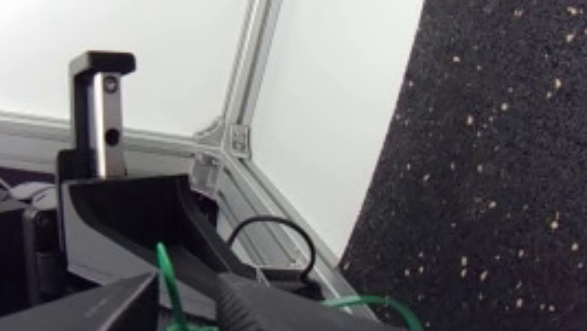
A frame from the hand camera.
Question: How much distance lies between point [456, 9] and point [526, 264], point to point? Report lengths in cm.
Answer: My estimate is 21.1 centimetres.

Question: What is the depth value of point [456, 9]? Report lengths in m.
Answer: It's 0.391 metres away.

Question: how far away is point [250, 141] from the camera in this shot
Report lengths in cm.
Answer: It's roughly 78.6 centimetres from the lens.

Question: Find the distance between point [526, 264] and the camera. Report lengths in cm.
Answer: Point [526, 264] sits about 30.9 centimetres away.

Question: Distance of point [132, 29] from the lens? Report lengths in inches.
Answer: Its depth is about 27.4 inches.

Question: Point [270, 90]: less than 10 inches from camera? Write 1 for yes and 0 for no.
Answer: 0

